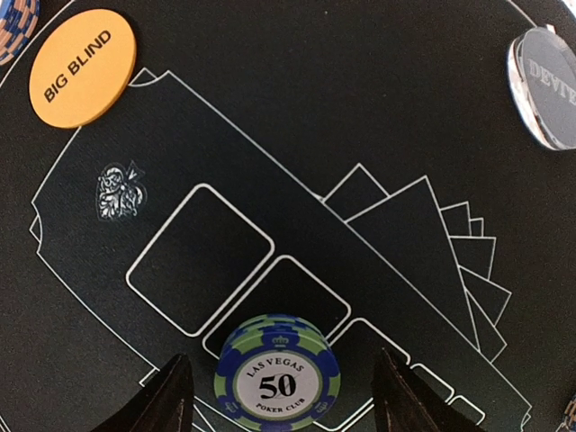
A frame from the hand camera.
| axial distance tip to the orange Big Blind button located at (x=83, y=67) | 4 centimetres. |
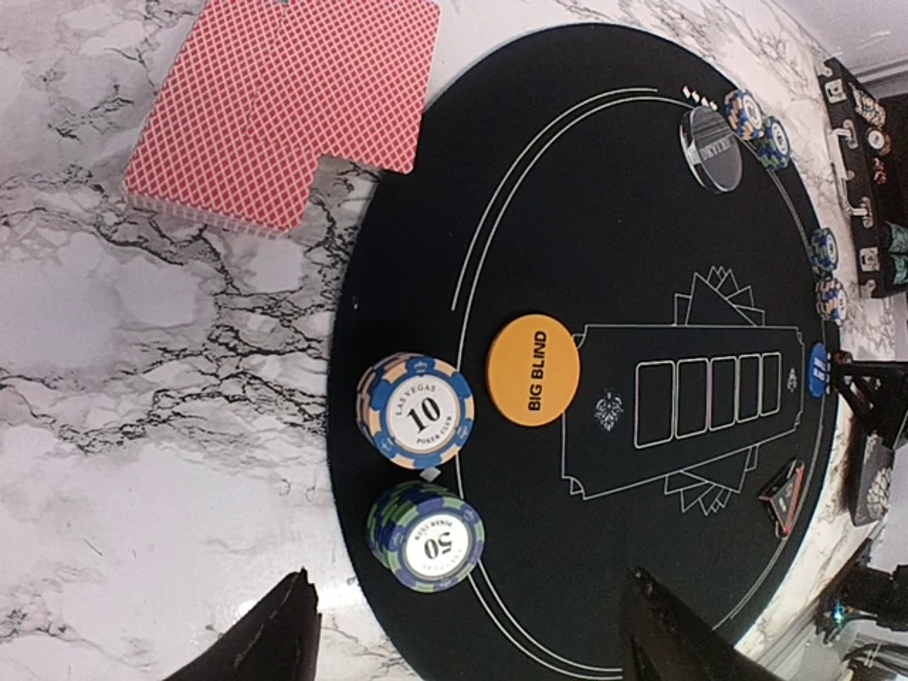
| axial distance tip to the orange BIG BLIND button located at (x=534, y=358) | 12 centimetres. |
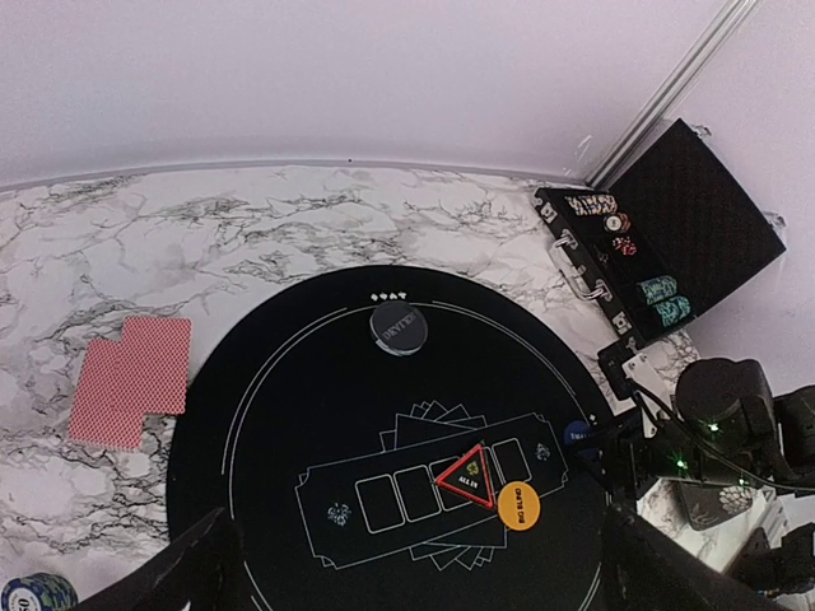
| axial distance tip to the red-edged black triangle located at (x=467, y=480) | 22 centimetres. |
